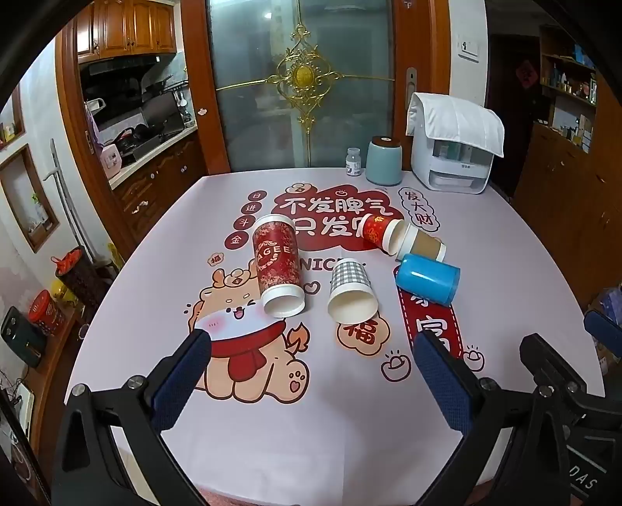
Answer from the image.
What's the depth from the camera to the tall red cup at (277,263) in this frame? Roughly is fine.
about 35cm

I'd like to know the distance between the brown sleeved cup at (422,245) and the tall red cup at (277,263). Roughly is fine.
about 25cm

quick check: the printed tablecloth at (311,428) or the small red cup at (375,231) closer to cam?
the printed tablecloth

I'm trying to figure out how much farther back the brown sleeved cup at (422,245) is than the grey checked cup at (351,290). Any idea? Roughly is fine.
about 8cm

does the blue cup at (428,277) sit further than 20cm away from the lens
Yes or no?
yes

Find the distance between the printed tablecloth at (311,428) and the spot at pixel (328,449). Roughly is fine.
about 4cm

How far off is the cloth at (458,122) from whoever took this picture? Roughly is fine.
about 47cm

